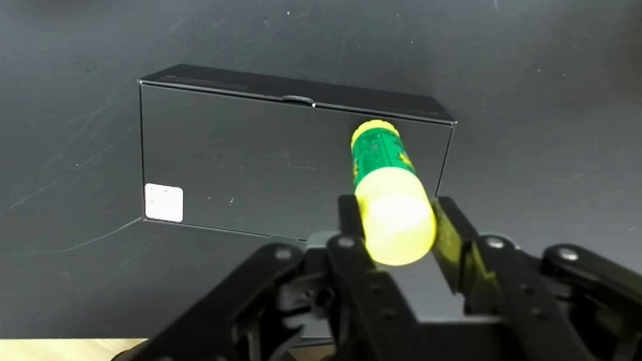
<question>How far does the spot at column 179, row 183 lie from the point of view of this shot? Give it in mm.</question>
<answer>293 mm.</answer>
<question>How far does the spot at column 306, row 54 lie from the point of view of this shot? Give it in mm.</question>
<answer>329 mm.</answer>
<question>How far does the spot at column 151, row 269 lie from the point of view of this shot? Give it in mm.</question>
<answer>416 mm.</answer>
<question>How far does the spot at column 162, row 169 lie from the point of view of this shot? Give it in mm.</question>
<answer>289 mm.</answer>
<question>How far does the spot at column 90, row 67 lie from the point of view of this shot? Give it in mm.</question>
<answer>342 mm.</answer>
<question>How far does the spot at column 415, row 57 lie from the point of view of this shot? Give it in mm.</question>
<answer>326 mm.</answer>
